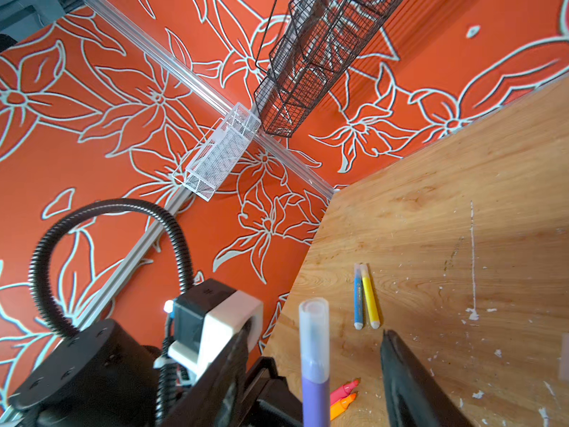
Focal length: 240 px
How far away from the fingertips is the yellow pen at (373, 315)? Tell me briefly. About 0.349 m from the yellow pen at (373, 315).
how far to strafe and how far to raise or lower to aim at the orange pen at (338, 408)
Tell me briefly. Go 0.038 m right and 0.330 m down.
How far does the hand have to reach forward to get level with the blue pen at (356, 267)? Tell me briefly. 0.345 m along the approach axis.
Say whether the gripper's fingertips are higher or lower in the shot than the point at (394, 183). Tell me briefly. In the shot, the gripper's fingertips appear lower than the point at (394, 183).
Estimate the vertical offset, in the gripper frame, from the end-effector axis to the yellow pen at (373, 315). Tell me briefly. Move the gripper 0.249 m down.
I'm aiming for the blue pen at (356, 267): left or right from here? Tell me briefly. Right!
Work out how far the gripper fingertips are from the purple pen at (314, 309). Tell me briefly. 0.022 m.
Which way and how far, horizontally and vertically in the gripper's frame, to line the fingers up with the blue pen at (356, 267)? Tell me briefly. Shift 0.096 m right and 0.257 m down.
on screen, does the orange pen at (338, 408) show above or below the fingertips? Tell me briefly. In the camera image, the orange pen at (338, 408) is below the fingertips.
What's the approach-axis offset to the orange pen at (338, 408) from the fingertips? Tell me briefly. Roughly 0.133 m ahead of the tips.
